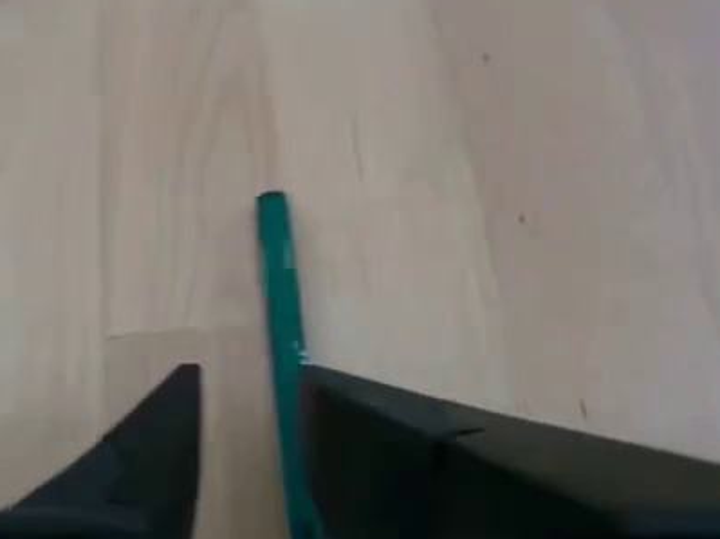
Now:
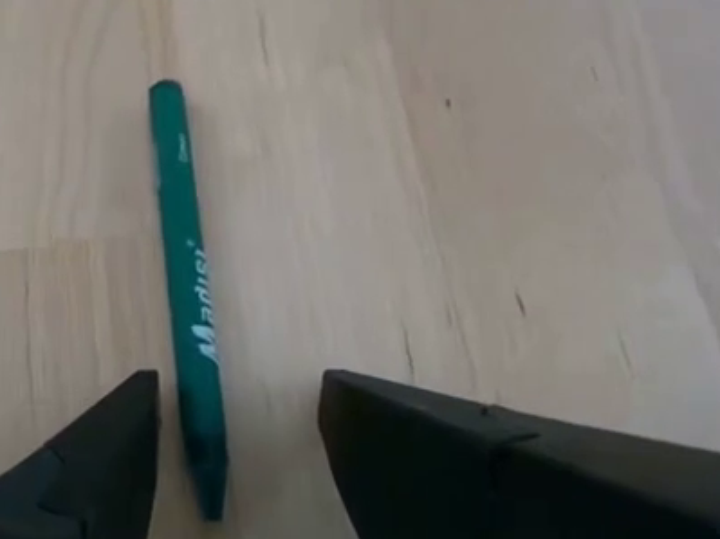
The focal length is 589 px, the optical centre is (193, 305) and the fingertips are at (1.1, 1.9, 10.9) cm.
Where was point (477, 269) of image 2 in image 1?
[545, 372]
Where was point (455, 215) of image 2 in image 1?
[526, 321]
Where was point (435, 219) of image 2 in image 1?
[508, 323]
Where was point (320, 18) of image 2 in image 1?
[407, 135]
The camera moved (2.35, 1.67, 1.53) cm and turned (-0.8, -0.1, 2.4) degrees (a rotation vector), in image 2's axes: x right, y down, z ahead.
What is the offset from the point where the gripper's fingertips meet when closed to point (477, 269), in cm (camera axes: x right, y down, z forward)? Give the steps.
In image 1: (545, 372)
Lens distortion: small
Corrected for the turn = (545, 372) rotated by (0.8, 0.1, -2.4) degrees = (548, 349)
Disparity in y = 349 - 269 = 80 px
Pixels from centre = 349 - 305 = 44 px
Depth = (focal length × move down - pixels from centre × move ahead) / disparity = (589 × 1.67 - 44 × 1.53) / 80 = (983.63 - 67.32) / 80 = 916.31 / 80 = 11.5 cm
Right of the camera = (x - centre x) × depth / focal length = (477 - 193) × 11.5 / 589 = 5.5 cm
Down from the camera = (y - centre y) × depth / focal length = (269 - 305) × 11.5 / 589 = -0.7 cm
From the fingertips = (right, down, depth) - fingertips = (5.5, -0.7, 11.5) - (1.1, 1.9, 10.9) = (4.4, -2.6, 0.6) cm
Is that point where the fingertips would close? no
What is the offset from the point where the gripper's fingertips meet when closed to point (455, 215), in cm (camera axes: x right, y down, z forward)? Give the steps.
In image 1: (526, 321)
Lens distortion: small
Corrected for the turn = (526, 321) rotated by (0.8, 0.1, -2.4) degrees = (528, 299)
Disparity in y = 299 - 215 = 84 px
Pixels from centre = 299 - 305 = -6 px
Depth = (focal length × move down - pixels from centre × move ahead) / disparity = (589 × 1.67 - (-6) × 1.53) / 84 = (983.63 - (-9.18)) / 84 = 992.81 / 84 = 11.8 cm
Right of the camera = (x - centre x) × depth / focal length = (455 - 193) × 11.8 / 589 = 5.2 cm
Down from the camera = (y - centre y) × depth / focal length = (215 - 305) × 11.8 / 589 = -1.8 cm
From the fingertips = (right, down, depth) - fingertips = (5.2, -1.8, 11.8) - (1.1, 1.9, 10.9) = (4.1, -3.7, 0.9) cm
Is that point where the fingertips would close? no
